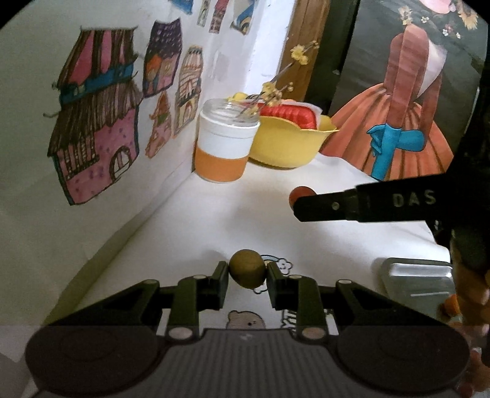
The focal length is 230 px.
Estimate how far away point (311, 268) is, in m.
0.238
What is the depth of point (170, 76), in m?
0.169
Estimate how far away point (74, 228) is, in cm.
11.9
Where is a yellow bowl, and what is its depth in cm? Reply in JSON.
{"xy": [281, 144], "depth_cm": 35.3}
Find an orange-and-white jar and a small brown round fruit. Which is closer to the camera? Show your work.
Orange-and-white jar: pixel (227, 133), depth: about 27.7 cm
Small brown round fruit: pixel (247, 265), depth: about 14.9 cm
Depths: 14.9 < 27.7
Closer: small brown round fruit
